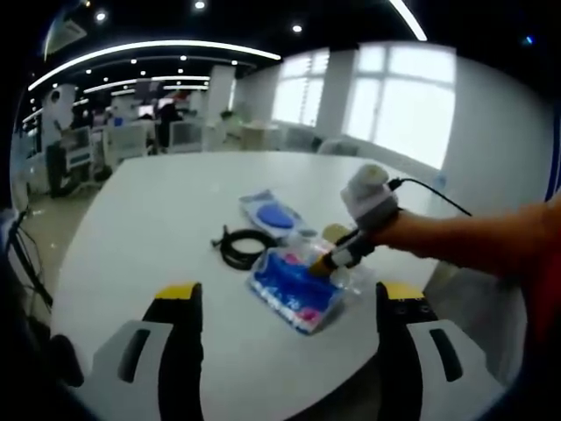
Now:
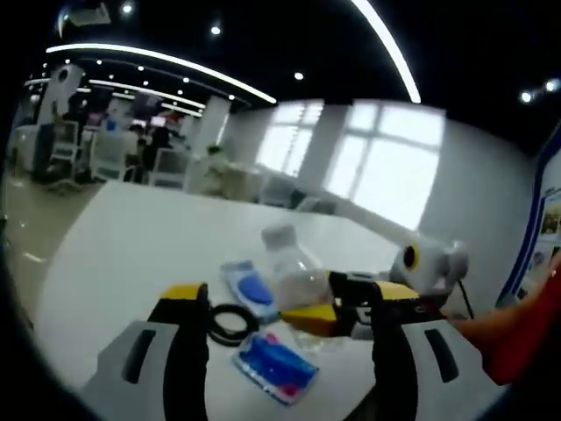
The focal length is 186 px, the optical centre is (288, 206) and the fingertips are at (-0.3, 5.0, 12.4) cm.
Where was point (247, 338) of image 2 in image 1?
[263, 256]
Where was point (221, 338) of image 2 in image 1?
[237, 262]
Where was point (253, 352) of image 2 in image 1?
[270, 271]
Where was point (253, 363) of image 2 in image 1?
[269, 284]
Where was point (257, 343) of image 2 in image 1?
[274, 261]
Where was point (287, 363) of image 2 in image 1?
[306, 283]
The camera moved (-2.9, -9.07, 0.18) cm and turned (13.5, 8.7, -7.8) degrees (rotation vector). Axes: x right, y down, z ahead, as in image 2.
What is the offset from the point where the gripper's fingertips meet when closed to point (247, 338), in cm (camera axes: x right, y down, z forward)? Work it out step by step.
Match in image 1: (263, 256)
Lens distortion: too large to triangulate
Depth ≈ 25.6 cm
Right of the camera ≈ -7.0 cm
Down from the camera ≈ 22.8 cm
Offset = (right, down, depth) - fingertips = (-7.0, 22.8, 25.6) - (-0.3, 5.0, 12.4) = (-6.7, 17.8, 13.2) cm
Would closing now pinch that exact spot? no
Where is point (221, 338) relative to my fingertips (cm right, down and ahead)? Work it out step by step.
Match in image 1: (237, 262)
Lens distortion: too large to triangulate
Depth ≈ 26.4 cm
Right of the camera ≈ -12.3 cm
Down from the camera ≈ 24.3 cm
Offset = (right, down, depth) - fingertips = (-12.3, 24.3, 26.4) - (-0.3, 5.0, 12.4) = (-12.0, 19.3, 14.0) cm
Would closing now pinch that exact spot? no
